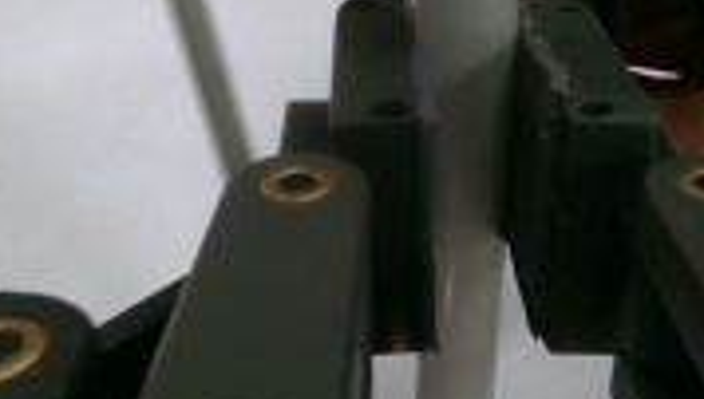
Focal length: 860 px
farther from camera (pixel (520, 45) vs pixel (112, 310)) ... Pixel (112, 310).
depth reading for pixel (342, 282) ... 0.066 metres.
pixel (326, 128) depth (from camera) ... 0.098 metres.
depth reading for pixel (251, 278) ... 0.066 metres.
